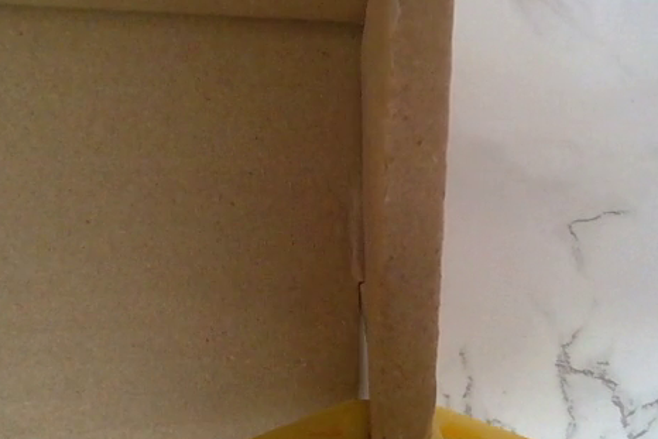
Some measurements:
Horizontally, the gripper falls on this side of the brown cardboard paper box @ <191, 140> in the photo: right
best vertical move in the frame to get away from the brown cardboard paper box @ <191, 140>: down
